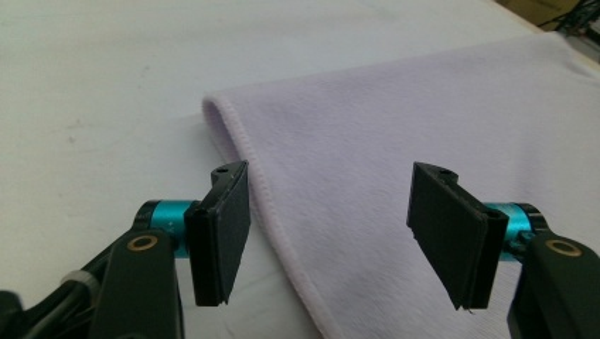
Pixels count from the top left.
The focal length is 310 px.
(1) Report the depth value at the spot at [389, 170]. (in cm)
Solution: 17.1
(2) How far away from the viewer does the spot at [464, 178] sit? (in cm)
Solution: 18.0
(3) What depth does the camera see the spot at [548, 215] at? (in cm)
Solution: 17.7
(4) does the spot at [17, 47] sit further than 11 cm away from the lens
(Y/N)
Solution: Y
(5) How far does the camera sit from the spot at [36, 48]? (in cm)
Solution: 17.0
(6) Tell me the distance between the spot at [137, 55] and the spot at [36, 48]. (in cm)
Solution: 5.1
(7) What's the z-distance of the spot at [488, 317] from the camera? (in cm)
Solution: 12.2
(8) How far from the camera would you say the spot at [137, 55] is? (in cm)
Solution: 18.5
